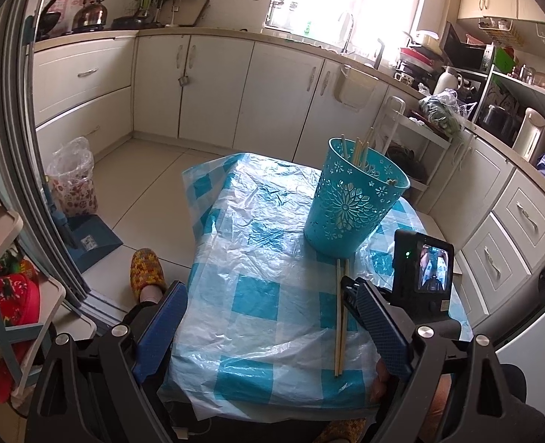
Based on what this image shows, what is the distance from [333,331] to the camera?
0.260 m

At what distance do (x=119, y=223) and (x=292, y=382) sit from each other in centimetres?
92.7

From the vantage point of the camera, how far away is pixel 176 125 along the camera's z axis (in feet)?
4.140

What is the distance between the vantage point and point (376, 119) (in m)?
1.097

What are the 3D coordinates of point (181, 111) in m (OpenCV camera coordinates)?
(-0.545, -0.661, 1.199)

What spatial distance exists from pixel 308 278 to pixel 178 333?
0.628 ft

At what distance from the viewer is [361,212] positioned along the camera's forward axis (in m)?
0.292

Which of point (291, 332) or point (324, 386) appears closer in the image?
point (324, 386)

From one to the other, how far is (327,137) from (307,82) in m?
0.336

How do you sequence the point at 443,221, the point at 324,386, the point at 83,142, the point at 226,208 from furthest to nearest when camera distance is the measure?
the point at 443,221
the point at 83,142
the point at 226,208
the point at 324,386

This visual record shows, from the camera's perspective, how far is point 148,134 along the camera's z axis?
1.308 meters

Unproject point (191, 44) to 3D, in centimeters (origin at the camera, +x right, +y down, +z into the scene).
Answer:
(-44.2, -96.8, 92.5)

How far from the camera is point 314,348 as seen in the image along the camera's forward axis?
236 mm

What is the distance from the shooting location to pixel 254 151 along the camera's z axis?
134.0 centimetres

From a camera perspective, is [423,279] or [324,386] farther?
[324,386]

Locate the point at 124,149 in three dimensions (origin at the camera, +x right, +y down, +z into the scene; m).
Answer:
(-0.958, -0.462, 1.211)

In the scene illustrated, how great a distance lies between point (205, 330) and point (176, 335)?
0.108 ft

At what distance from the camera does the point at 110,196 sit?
91.0cm

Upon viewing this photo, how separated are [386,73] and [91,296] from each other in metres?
2.135

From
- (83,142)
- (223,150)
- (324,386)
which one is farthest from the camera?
(223,150)

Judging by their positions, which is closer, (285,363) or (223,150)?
(285,363)

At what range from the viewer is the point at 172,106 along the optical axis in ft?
3.855

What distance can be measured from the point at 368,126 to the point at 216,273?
121.0 centimetres
